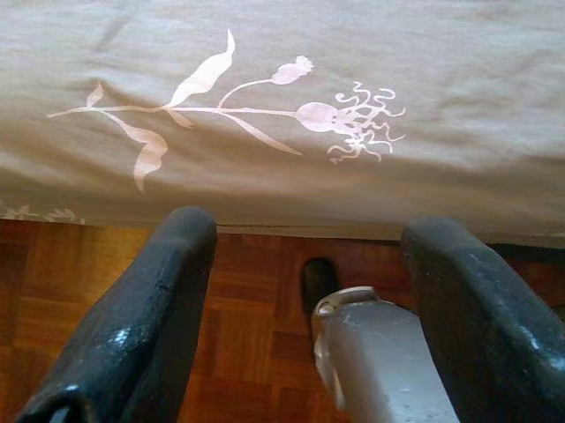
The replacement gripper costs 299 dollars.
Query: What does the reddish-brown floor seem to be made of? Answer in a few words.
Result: Wooden parquet
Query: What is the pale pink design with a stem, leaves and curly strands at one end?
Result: It is a flower printed on the fabric.
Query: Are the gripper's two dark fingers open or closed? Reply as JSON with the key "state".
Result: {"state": "open"}
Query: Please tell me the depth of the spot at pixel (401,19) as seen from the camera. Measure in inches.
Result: 9.3 inches
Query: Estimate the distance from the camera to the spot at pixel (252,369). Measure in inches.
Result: 27.2 inches
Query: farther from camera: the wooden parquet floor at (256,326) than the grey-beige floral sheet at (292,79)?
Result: yes
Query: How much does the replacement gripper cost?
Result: The replacement gripper costs 299 dollars.
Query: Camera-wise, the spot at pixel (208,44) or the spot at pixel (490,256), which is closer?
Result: the spot at pixel (490,256)
